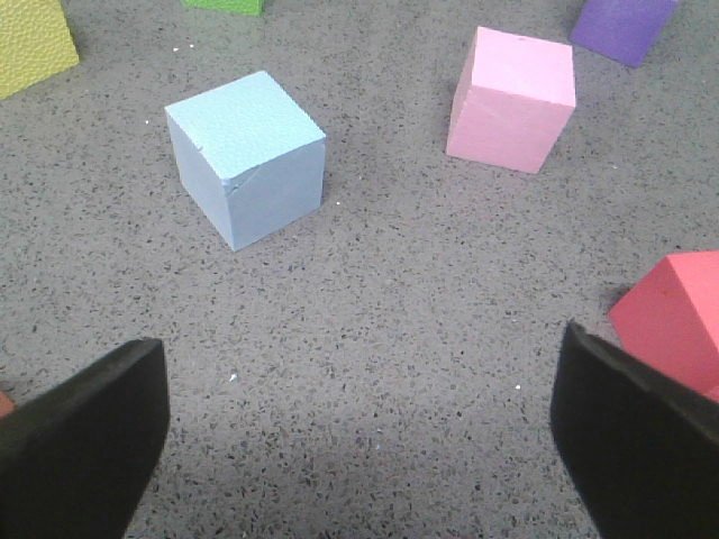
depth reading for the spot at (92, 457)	7.6 cm
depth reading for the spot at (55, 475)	6.8 cm
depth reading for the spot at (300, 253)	31.2 cm
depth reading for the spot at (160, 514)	23.0 cm
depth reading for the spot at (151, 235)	30.8 cm
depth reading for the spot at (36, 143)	33.5 cm
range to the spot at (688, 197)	37.3 cm
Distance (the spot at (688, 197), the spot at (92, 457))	39.7 cm
